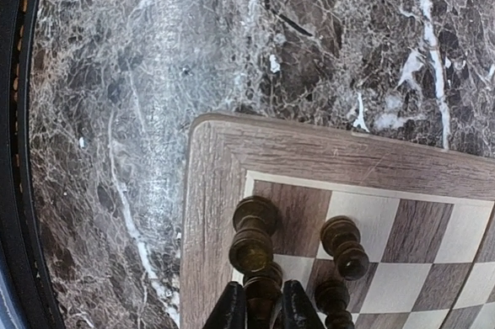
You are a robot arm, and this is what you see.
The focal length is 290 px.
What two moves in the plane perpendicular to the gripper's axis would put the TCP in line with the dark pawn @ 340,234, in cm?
2.8cm to the right, 1.5cm up

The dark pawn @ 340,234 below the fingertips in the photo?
no

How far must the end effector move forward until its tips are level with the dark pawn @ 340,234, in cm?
approximately 1.5cm

